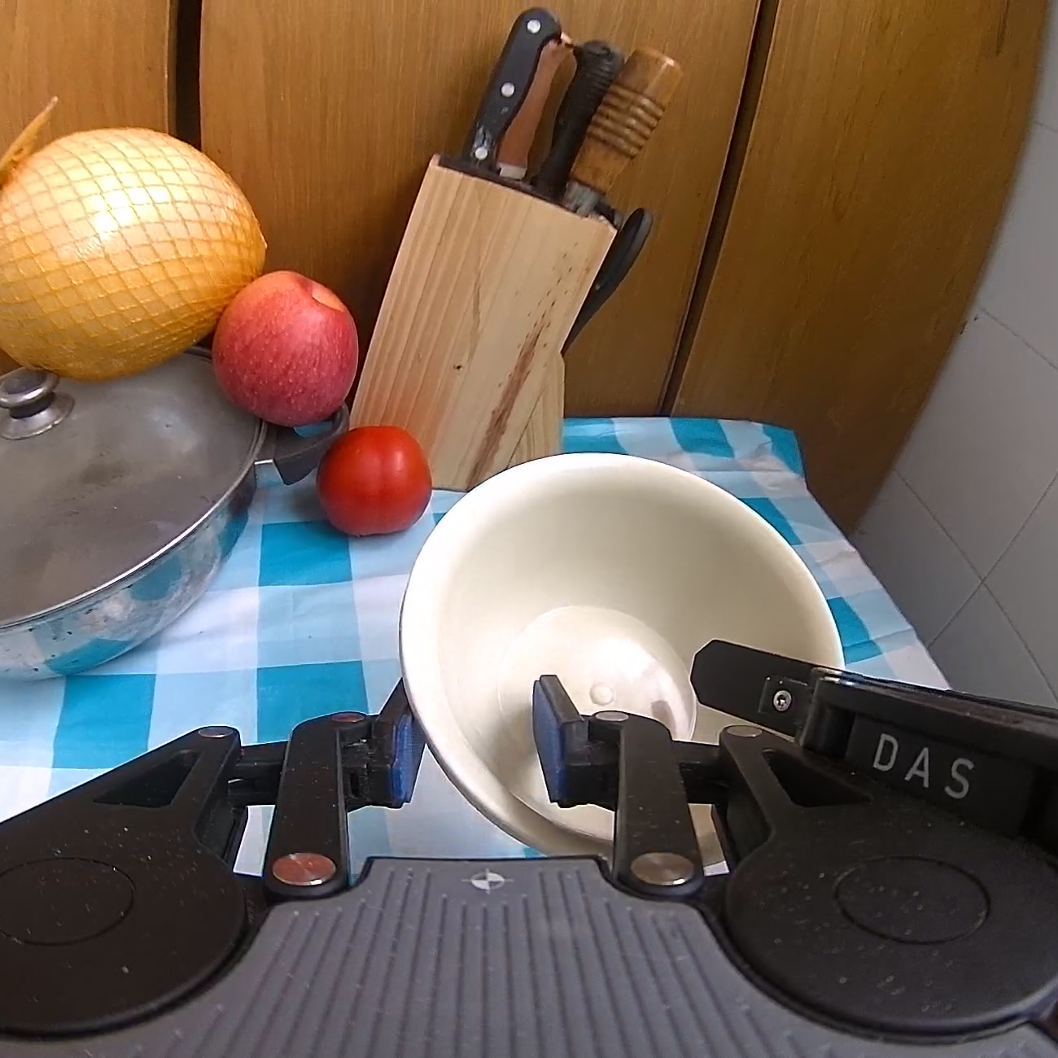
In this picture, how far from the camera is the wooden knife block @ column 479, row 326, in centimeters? I'd say 33.9cm.
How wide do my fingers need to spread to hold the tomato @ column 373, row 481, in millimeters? My estimate is 69mm.
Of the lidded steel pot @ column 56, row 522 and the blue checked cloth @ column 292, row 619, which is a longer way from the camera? It would be the blue checked cloth.
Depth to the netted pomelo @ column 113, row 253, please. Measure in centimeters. 21.6cm, roughly.
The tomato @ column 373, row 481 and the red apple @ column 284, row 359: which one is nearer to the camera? The red apple sits closer.
